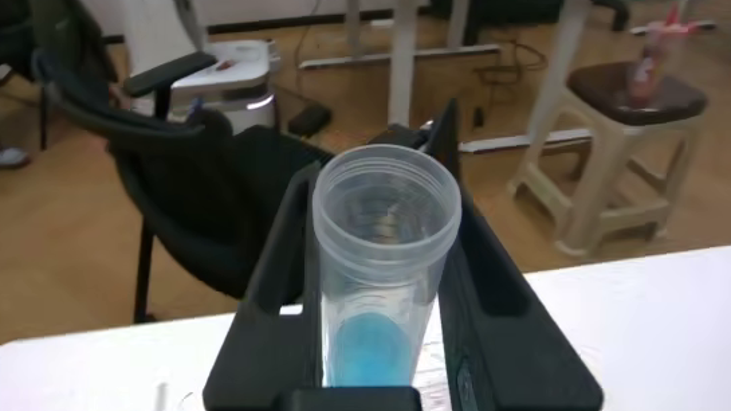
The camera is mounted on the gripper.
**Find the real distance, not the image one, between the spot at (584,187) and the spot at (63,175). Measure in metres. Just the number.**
1.88

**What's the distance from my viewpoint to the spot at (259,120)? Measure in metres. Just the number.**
1.71

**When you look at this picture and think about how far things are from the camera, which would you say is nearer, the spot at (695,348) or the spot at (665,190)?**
spot at (695,348)

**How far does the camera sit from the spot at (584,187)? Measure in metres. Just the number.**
1.30

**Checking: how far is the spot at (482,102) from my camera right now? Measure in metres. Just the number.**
2.11

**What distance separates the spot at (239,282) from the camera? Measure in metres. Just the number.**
0.69

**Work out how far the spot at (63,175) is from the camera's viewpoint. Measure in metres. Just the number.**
1.66

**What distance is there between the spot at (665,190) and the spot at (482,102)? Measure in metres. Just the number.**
0.94

